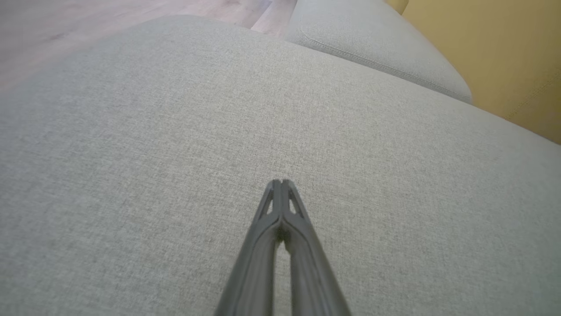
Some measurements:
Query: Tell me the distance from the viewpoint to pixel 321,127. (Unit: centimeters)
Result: 20.9 centimeters.
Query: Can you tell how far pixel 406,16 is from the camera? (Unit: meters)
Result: 1.205 meters.
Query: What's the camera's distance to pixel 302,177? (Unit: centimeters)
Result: 16.7 centimeters.
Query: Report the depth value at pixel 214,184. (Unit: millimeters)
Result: 149 millimeters.
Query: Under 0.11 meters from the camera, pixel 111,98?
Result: No.
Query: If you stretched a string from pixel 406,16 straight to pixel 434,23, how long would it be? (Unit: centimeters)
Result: 36.7 centimeters.
